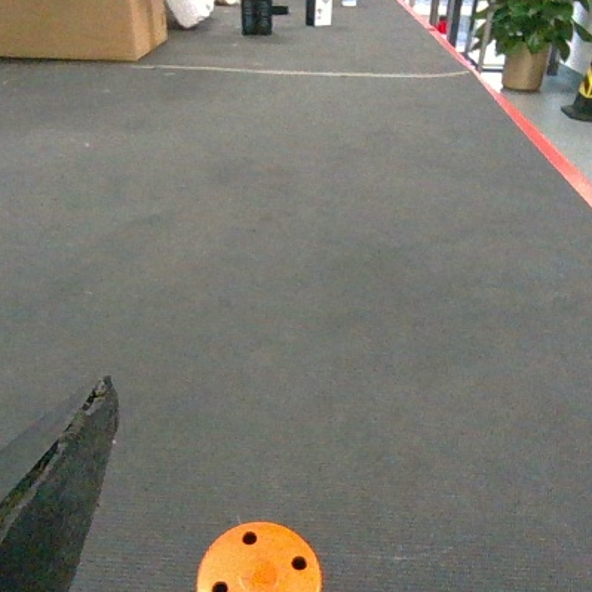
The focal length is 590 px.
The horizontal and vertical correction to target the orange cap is 0.7 inches left and 5.3 inches down.
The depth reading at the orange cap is 8.7 inches.
